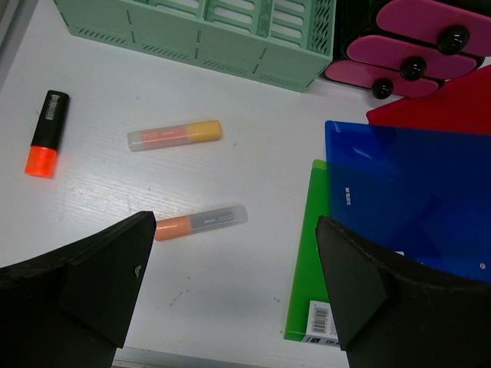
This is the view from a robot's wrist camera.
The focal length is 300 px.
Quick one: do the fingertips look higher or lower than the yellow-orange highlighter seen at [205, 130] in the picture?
In the picture, the fingertips appear lower than the yellow-orange highlighter seen at [205, 130].
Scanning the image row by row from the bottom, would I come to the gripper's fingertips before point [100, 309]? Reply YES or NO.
NO.
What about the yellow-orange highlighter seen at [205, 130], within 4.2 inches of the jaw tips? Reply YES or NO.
NO
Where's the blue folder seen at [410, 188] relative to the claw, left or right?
Right, I think.
